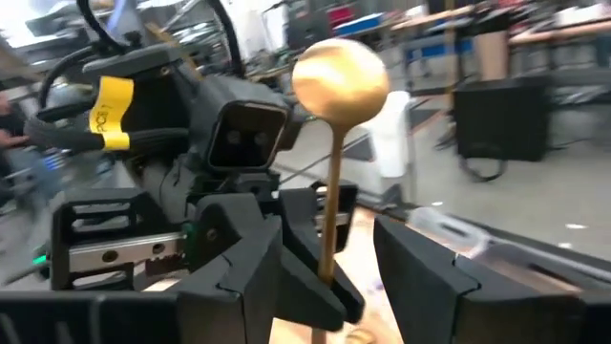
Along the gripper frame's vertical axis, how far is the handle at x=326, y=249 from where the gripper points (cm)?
2.1 cm down.
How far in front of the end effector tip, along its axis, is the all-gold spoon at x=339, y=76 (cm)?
Approx. 2.8 cm.
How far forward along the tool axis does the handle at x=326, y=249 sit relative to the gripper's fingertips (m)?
About 0.015 m.
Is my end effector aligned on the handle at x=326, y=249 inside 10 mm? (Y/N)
N.
